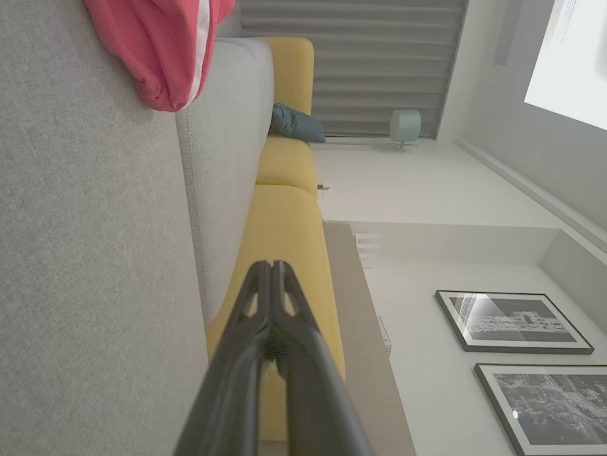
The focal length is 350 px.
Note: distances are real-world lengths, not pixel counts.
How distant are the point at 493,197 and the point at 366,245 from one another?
110.9cm

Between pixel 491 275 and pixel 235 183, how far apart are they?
1969 millimetres

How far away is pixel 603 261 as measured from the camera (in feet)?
6.387

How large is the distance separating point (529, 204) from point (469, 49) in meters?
1.860

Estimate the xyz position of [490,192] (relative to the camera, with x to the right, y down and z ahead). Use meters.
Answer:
(1.380, -0.264, 2.711)

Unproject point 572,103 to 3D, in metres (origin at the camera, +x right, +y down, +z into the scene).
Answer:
(1.864, -0.865, 2.555)

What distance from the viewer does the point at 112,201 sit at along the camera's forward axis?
0.226 meters

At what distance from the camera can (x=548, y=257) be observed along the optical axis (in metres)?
2.298

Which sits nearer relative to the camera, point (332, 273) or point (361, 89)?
point (332, 273)

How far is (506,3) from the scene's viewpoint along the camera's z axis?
10.877 feet

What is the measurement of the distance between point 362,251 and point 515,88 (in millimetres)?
2167

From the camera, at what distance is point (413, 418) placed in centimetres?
132.8

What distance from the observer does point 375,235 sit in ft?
7.239

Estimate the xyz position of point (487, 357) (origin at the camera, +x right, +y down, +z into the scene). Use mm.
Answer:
(833, 590, 1620)

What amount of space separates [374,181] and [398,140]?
89.1 cm

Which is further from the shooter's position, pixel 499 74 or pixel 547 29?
pixel 499 74

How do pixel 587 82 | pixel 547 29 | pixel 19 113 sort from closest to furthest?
pixel 19 113 → pixel 587 82 → pixel 547 29

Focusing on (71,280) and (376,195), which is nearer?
(71,280)

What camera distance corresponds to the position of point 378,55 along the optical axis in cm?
356.0

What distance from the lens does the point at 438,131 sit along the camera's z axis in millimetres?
3927

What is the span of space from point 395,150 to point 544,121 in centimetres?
121.4

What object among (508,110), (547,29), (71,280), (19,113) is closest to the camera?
(19,113)

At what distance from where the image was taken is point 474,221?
88.88 inches
